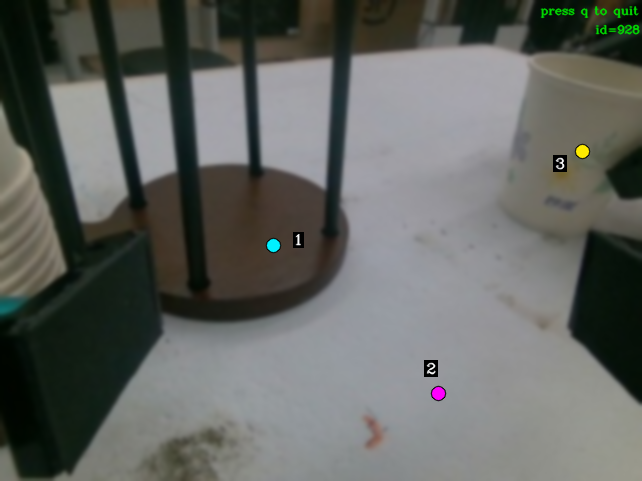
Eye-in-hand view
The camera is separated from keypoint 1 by 18.8 cm.
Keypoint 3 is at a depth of 20.5 cm.
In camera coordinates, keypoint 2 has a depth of 14.8 cm.
